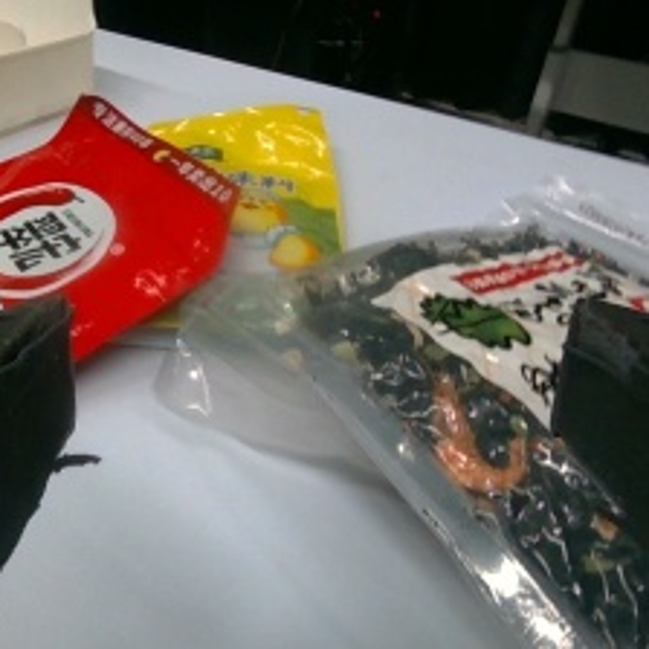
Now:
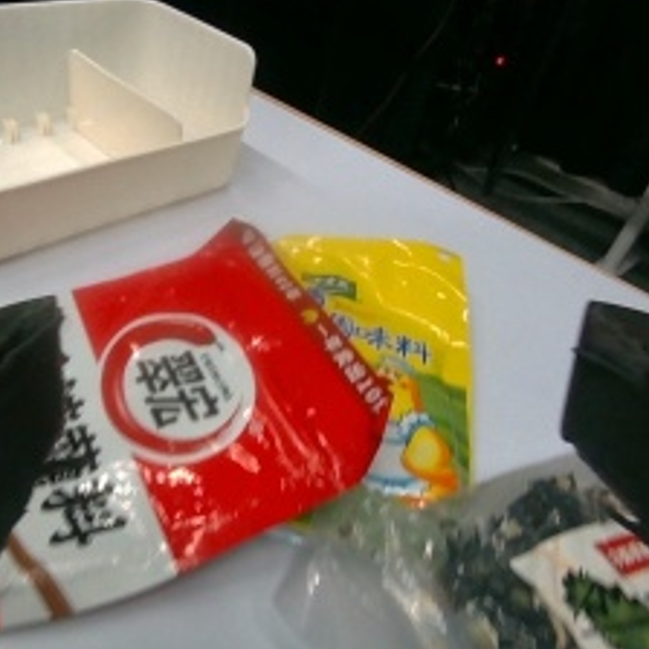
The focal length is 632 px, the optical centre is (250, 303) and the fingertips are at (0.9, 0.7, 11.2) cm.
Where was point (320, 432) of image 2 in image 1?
[178, 238]
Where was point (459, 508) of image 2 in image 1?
[318, 269]
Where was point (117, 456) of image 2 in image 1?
out of view
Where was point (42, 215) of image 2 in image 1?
out of view
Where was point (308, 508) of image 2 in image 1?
[172, 300]
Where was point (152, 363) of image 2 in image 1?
[15, 229]
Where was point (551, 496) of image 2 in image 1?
[411, 254]
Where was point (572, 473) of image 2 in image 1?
[433, 241]
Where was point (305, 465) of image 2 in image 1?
[165, 266]
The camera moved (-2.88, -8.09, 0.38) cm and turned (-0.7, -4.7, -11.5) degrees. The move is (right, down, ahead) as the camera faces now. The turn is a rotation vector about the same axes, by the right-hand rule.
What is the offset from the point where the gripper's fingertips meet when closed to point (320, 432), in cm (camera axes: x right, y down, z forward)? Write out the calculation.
Same point in image 1: (178, 238)
Lens distortion: small
With the camera's turn undone = (178, 238) rotated by (0.7, 4.7, 11.5) degrees = (245, 223)
Parallax in y = 223 − 432 = -209 px
Pixels from centre = 223 − 303 = -80 px
Depth = (focal length × move down − pixels from centre × move ahead) / parallax = (632 × (-8.09) − (-80) × 0.38) / (-209) = (-5112.88 − (-30.4)) / (-209) = -5082.48 / (-209) = 24.3 cm
Right of the camera = (x − centre x) × depth / focal length = (320 − 250) × 24.3 / 632 = 2.7 cm
Down from the camera = (y − centre y) × depth / focal length = (432 − 303) × 24.3 / 632 = 5.0 cm
From the fingertips = (right, down, depth) − fingertips = (2.7, 5.0, 24.3) − (0.9, 0.7, 11.2) = (1.8, 4.3, 13.1) cm
Would closing now pinch that exact spot? no
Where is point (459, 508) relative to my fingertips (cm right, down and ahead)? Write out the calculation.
Same point in image 1: (318, 269)
Lens distortion: small
With the camera's turn undone = (318, 269) rotated by (0.7, 4.7, 11.5) degrees = (377, 280)
Parallax in y = 280 − 508 = -228 px
Pixels from centre = 280 − 303 = -23 px
Depth = (focal length × move down − pixels from centre × move ahead) / parallax = (632 × (-8.09) − (-23) × 0.38) / (-228) = (-5112.88 − (-8.74)) / (-228) = -5104.14 / (-228) = 22.4 cm
Right of the camera = (x − centre x) × depth / focal length = (459 − 250) × 22.4 / 632 = 7.4 cm
Down from the camera = (y − centre y) × depth / focal length = (508 − 303) × 22.4 / 632 = 7.3 cm
From the fingertips = (right, down, depth) − fingertips = (7.4, 7.3, 22.4) − (0.9, 0.7, 11.2) = (6.5, 6.6, 11.2) cm
Would closing now pinch that exact spot? no
